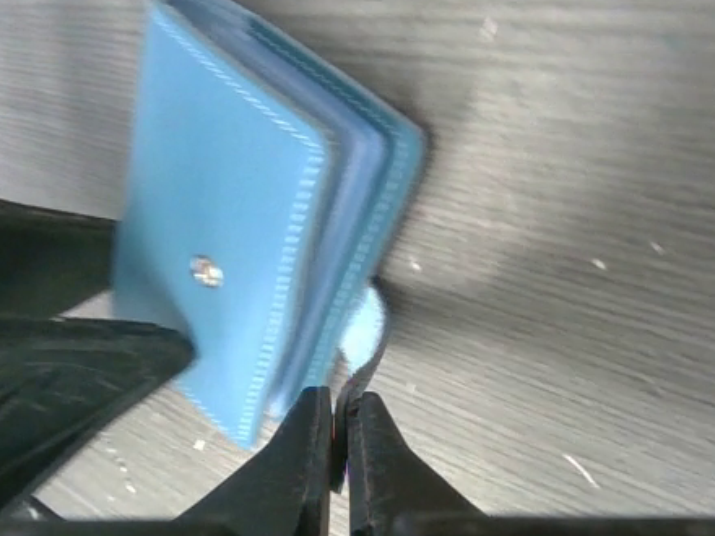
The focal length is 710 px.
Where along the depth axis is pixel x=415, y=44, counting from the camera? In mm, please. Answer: approx. 151 millimetres
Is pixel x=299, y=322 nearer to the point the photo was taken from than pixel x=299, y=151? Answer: no
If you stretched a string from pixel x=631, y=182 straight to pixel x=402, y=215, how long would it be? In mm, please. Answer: approx. 54 millimetres
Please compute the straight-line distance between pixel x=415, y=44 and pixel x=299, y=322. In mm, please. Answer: approx. 67 millimetres
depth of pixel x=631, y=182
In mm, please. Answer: approx. 133 millimetres
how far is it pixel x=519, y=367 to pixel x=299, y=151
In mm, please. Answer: approx. 70 millimetres
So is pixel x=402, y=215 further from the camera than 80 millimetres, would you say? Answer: yes
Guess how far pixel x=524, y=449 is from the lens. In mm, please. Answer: approx. 167 millimetres
